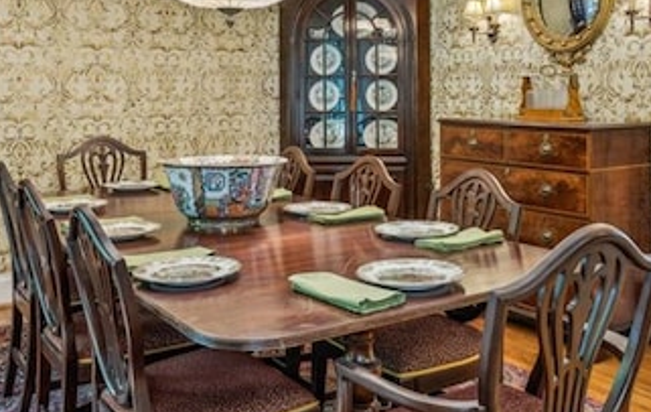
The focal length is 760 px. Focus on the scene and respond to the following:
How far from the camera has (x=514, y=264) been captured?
7.18 feet

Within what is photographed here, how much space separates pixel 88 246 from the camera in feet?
6.27

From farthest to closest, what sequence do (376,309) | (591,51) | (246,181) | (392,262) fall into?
(591,51) > (246,181) > (392,262) > (376,309)

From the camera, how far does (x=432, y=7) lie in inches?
204

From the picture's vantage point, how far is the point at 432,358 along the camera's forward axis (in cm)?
228

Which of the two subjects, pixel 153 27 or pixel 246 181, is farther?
pixel 153 27

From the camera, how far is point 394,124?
5287 mm

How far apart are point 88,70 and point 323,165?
167 cm

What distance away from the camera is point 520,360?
358cm

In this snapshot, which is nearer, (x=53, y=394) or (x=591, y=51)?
(x=53, y=394)

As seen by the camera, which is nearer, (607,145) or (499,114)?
(607,145)

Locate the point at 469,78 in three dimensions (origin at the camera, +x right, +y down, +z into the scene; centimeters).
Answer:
(95, -84, 493)

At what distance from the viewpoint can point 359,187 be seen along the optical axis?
352 cm

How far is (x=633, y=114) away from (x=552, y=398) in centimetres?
277

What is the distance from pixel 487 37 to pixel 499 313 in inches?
144

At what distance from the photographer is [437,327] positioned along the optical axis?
98.1 inches

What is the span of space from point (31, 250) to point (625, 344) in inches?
69.7

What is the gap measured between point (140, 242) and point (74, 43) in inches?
105

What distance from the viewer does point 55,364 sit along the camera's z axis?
248cm

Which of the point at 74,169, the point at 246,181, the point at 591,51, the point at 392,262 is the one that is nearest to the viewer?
the point at 392,262

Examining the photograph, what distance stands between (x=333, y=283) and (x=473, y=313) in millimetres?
849

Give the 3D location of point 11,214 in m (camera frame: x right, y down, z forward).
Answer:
(-1.08, 0.02, 2.71)

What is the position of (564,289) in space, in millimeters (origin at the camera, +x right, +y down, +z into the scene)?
(442, 151, 1408)
